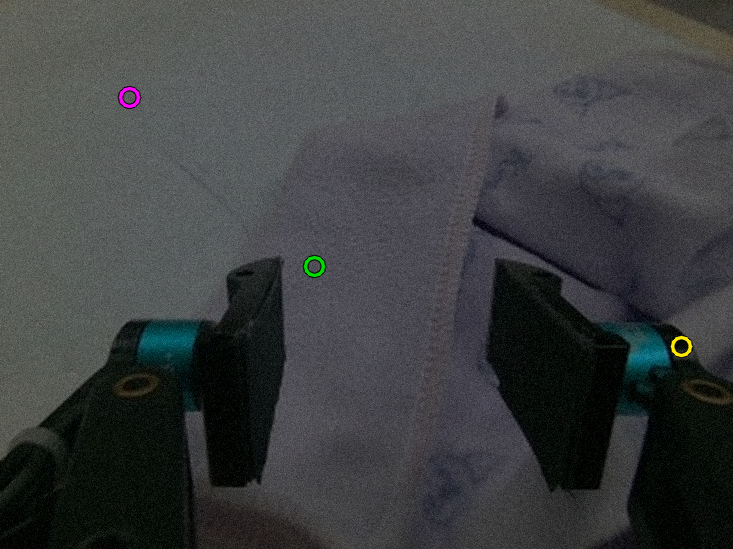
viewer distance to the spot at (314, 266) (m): 0.15
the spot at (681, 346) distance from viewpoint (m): 0.08
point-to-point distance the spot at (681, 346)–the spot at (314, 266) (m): 0.09
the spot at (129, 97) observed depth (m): 0.22
